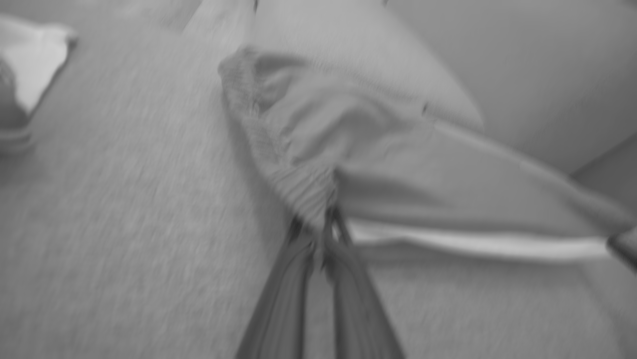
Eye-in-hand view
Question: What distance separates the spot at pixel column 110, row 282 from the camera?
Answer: approximately 8.5 centimeters

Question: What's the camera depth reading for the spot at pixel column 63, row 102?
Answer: approximately 12.2 centimeters

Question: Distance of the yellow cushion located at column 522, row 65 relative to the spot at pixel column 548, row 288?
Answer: approximately 66.0 centimeters

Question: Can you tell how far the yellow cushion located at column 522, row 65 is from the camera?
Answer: approximately 59.1 centimeters

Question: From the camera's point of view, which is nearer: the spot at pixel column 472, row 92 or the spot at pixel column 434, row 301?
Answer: the spot at pixel column 434, row 301

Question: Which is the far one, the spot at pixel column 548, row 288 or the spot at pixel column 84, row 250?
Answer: the spot at pixel column 548, row 288

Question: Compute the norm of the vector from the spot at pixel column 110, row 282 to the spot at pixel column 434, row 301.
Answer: approximately 15.2 centimeters

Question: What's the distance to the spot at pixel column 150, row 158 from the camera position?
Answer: approximately 12.1 centimeters

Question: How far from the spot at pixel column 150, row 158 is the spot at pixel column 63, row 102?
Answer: approximately 5.9 centimeters

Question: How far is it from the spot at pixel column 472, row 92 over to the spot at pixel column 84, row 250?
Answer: approximately 88.5 centimeters

